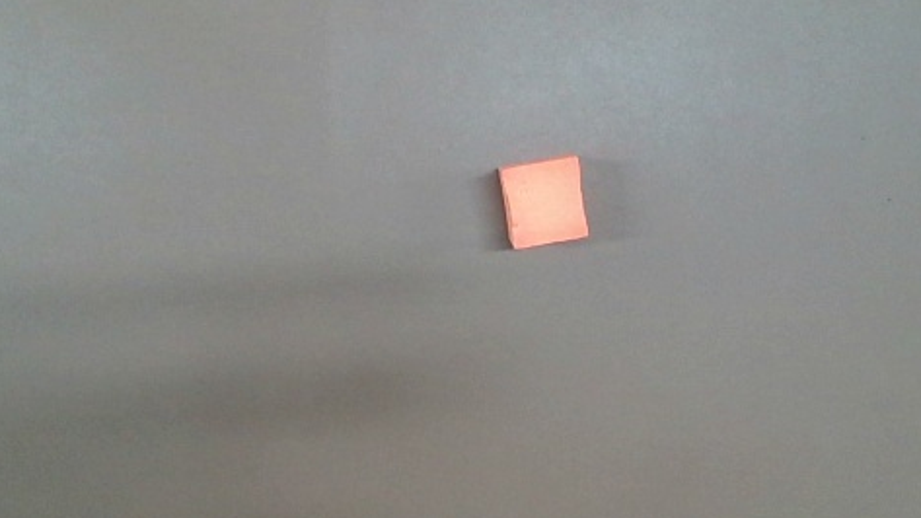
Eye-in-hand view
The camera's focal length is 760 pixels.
What's the actual width across the small matte orange foam cube? 6.1 cm or so.
